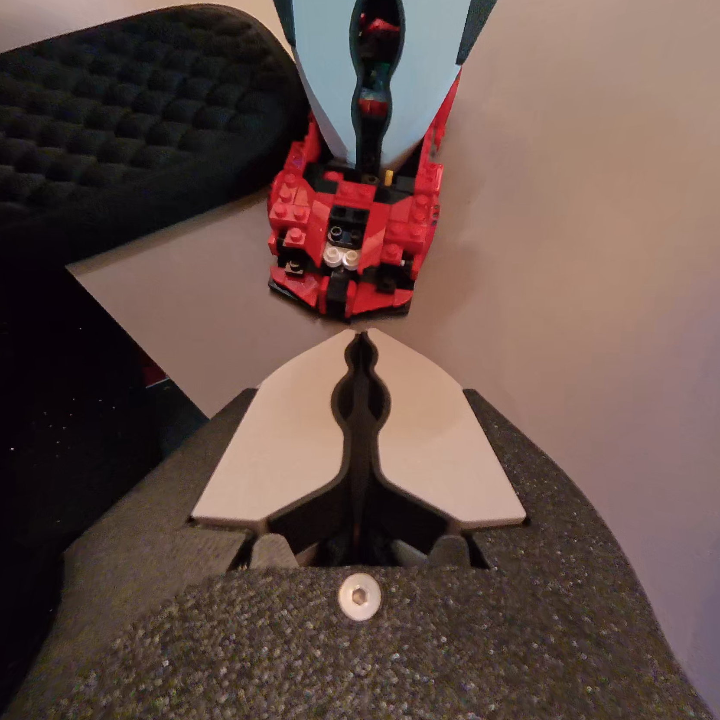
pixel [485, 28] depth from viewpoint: 21.5 centimeters.
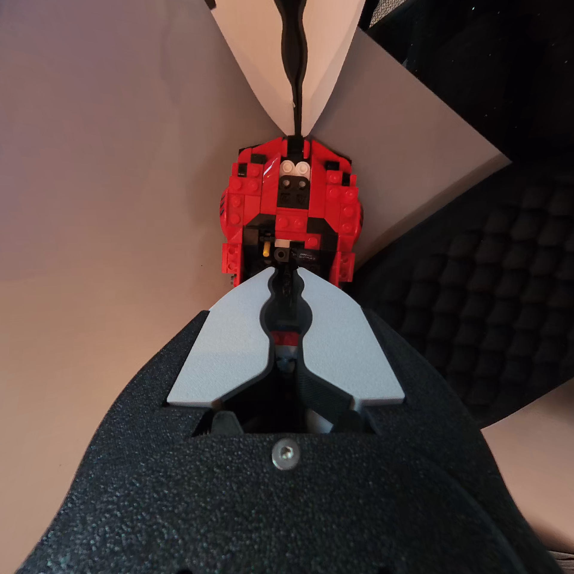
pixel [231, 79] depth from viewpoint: 13.4 centimeters.
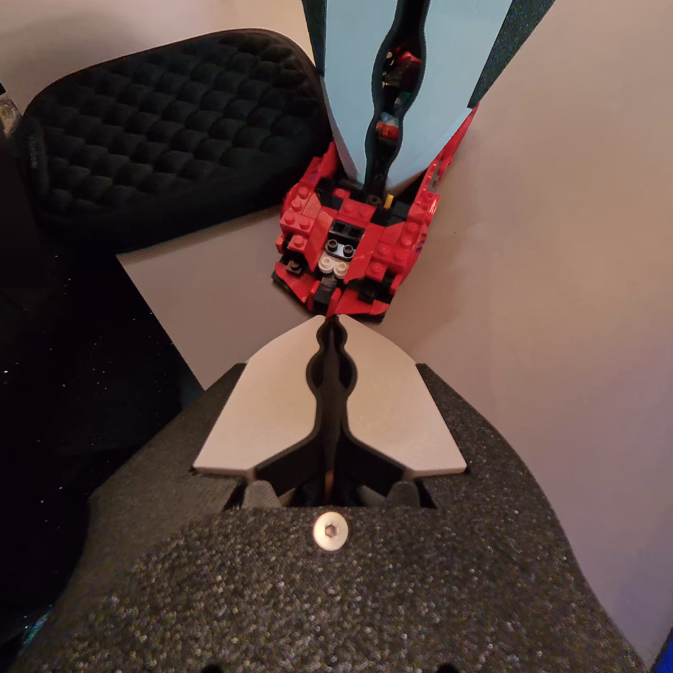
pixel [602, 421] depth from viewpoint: 13.1 centimeters.
